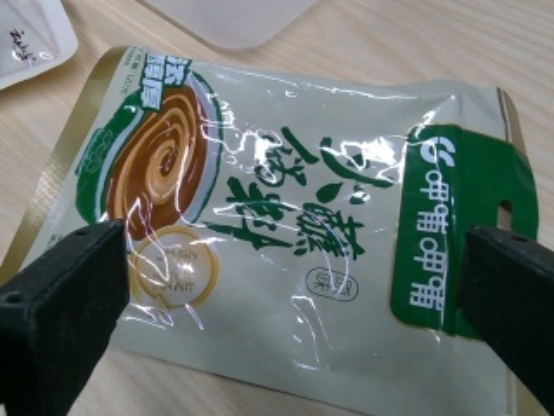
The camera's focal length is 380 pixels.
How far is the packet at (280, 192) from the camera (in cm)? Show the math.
Physical size ≈ 10.7 cm
Endpoints: (260, 383), (294, 75)
Size in pixels = √((294 − 260)² + (383 − 75)²) = 310 px
Distance = focal length × physical size / size in pixels = 380 × 10.7 / 310 = 13.1 cm
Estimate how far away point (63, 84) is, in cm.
17.6
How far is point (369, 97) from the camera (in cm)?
14.1
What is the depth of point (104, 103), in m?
0.152
